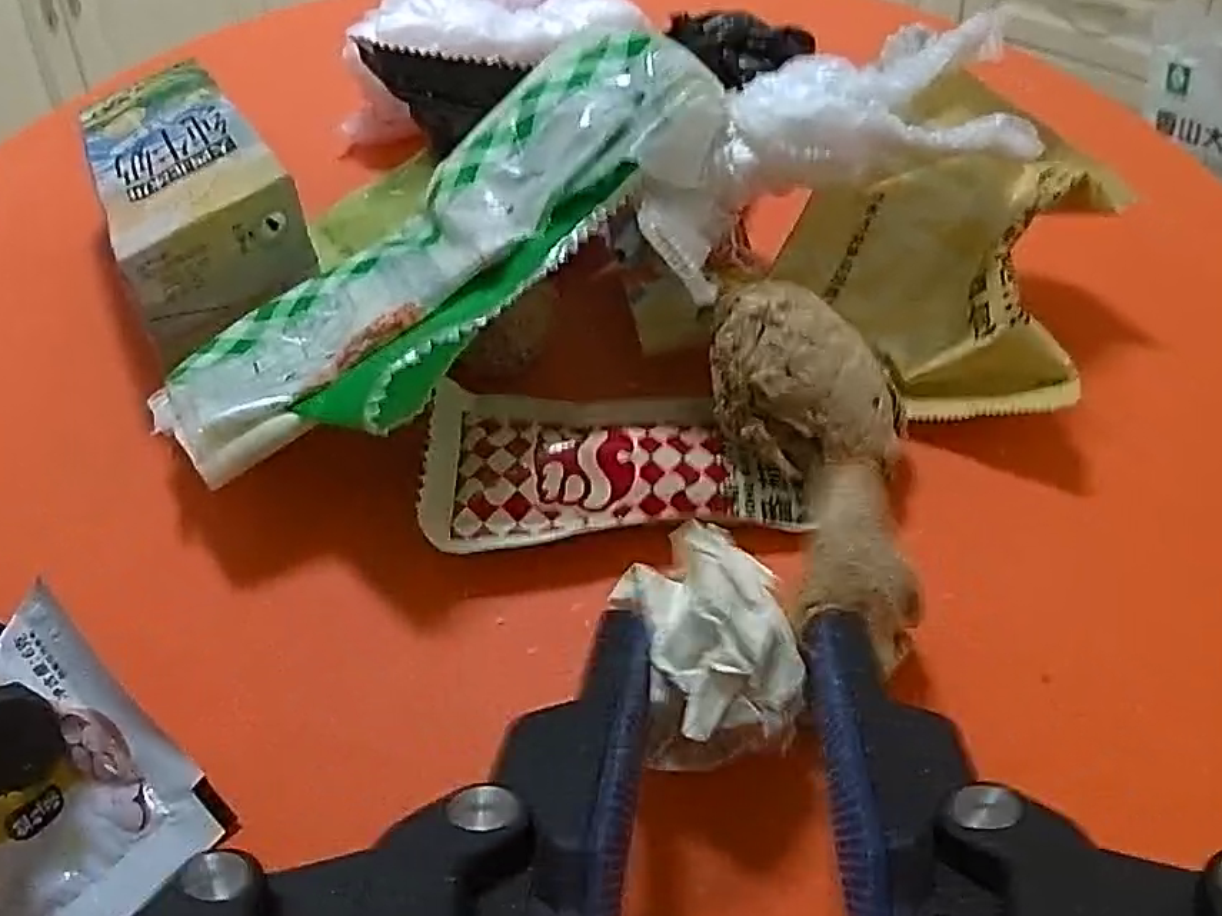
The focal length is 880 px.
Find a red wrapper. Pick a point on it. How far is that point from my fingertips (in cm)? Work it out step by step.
Where the fingertips would meet: pixel (732, 660), depth: about 12.9 cm
Red wrapper: pixel (515, 470), depth: about 15.8 cm
Ahead = object depth - fingertip depth = 15.8 - 12.9 = 2.9 cm
Right of the fingertips: about -3.9 cm
Down from the fingertips: about -2.7 cm
Total distance = sqrt(ahead^2 + right^2 + down^2) = sqrt(2.9^2 + (-3.9)^2 + (-2.7)^2) = 5.6 cm
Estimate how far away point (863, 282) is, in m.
0.19
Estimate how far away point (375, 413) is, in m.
0.15
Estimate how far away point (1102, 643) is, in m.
0.14
